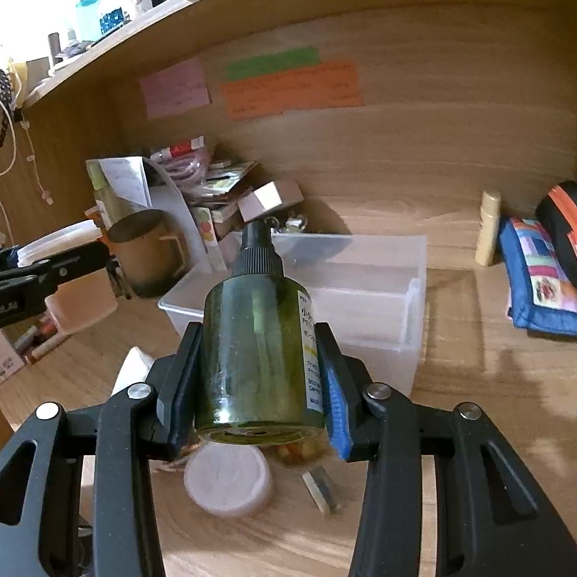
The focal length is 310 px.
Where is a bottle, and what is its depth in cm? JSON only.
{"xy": [260, 348], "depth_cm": 8.7}
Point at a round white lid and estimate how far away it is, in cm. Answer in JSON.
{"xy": [227, 480], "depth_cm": 18.3}
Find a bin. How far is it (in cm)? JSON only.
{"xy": [361, 292], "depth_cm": 37.3}
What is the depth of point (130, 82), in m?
0.51
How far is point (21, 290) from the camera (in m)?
0.12
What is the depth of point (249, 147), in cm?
47.9
